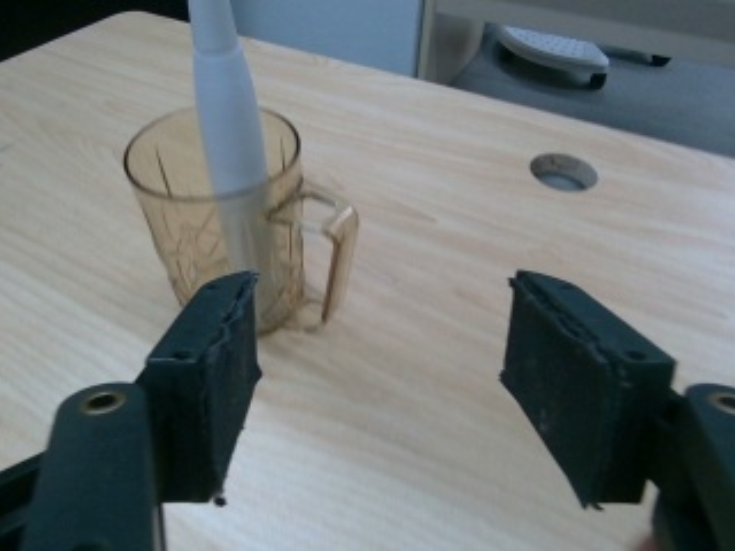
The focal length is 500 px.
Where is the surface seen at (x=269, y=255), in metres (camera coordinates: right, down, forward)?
(-0.046, -0.009, 0.232)

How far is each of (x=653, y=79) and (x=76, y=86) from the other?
1.850 m

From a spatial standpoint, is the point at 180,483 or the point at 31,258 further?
the point at 31,258

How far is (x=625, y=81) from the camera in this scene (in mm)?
1718

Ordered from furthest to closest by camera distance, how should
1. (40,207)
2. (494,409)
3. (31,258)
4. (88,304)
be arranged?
(40,207) > (31,258) > (88,304) > (494,409)

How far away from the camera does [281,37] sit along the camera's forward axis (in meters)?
1.564

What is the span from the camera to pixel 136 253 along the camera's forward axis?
0.311m

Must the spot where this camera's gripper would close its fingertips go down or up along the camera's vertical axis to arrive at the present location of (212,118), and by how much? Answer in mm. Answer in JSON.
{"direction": "up", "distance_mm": 66}

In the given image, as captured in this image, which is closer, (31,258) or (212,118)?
(212,118)

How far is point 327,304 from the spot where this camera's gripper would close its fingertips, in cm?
12.9

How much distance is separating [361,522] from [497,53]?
193.7 cm

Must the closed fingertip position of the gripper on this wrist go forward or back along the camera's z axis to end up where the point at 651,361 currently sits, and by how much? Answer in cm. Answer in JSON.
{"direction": "back", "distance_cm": 4.2}

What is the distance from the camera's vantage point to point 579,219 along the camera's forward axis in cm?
34.9

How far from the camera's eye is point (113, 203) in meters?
0.344

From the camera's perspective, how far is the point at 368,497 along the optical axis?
21.5cm

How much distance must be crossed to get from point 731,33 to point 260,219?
1.295 metres

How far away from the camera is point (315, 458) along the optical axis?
22.6cm

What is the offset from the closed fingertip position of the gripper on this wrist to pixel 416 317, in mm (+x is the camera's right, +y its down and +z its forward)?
(25, 18, 171)

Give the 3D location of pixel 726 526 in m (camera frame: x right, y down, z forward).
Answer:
(0.038, 0.026, 0.054)

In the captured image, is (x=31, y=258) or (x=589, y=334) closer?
(x=589, y=334)

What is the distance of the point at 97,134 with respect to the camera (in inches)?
15.88

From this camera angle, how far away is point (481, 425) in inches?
9.47

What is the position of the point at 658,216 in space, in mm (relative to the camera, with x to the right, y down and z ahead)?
(199, -40, 353)

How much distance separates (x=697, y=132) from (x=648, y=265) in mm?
1494

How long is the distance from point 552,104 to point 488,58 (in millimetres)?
355

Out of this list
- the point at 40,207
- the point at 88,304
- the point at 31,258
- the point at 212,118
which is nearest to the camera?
the point at 212,118

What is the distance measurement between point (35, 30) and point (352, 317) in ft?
4.729
